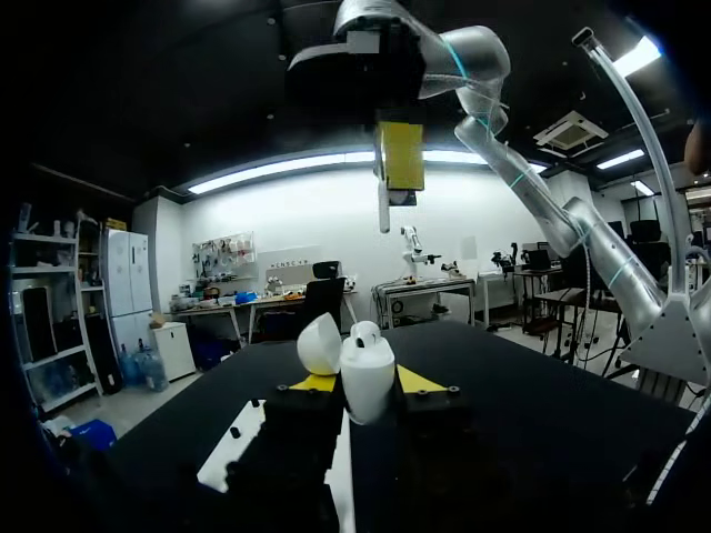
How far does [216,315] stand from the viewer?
2.779 metres

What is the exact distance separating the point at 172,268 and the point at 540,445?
163.24 inches

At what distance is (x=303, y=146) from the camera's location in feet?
8.710

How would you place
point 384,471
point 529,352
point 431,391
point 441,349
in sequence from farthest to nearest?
point 441,349 → point 529,352 → point 384,471 → point 431,391

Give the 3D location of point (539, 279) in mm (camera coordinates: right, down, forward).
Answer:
(2572, -7, 2942)

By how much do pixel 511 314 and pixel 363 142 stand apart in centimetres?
332.0

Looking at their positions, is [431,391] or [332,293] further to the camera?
[332,293]

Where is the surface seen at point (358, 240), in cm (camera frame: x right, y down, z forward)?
(-18.2, -52.3, 308.9)

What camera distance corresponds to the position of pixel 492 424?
20.2 centimetres

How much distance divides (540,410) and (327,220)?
314.4 cm

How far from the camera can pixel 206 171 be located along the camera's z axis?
2553mm

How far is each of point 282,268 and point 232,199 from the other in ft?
4.683

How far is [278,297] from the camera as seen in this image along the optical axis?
2720 millimetres

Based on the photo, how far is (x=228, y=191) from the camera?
2991 mm

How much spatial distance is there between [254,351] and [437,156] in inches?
125.46

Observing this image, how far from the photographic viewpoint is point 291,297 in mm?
2525

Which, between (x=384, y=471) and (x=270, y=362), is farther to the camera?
(x=270, y=362)

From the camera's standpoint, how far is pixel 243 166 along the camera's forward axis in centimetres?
251.1

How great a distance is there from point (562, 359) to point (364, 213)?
9.258ft

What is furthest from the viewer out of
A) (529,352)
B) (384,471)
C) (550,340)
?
(550,340)

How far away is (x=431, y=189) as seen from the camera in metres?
3.195

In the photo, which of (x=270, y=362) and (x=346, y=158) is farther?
(x=346, y=158)

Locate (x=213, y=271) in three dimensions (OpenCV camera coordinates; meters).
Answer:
(-2.378, -0.124, 2.949)
